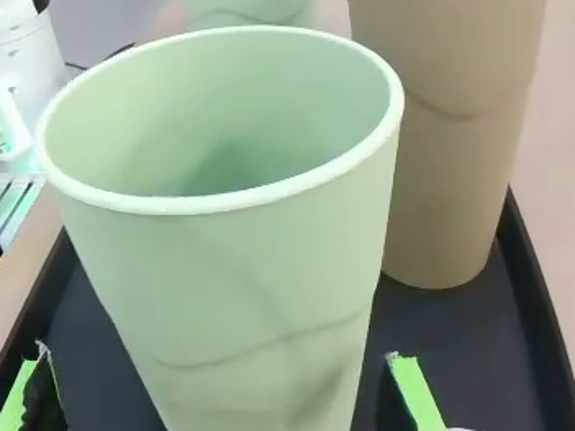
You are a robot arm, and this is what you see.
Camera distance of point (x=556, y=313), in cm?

~26.1 centimeters

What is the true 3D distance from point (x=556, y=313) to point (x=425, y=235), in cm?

~7.4 centimeters

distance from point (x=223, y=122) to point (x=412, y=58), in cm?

~8.0 centimeters

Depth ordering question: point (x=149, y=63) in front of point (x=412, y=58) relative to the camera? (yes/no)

yes

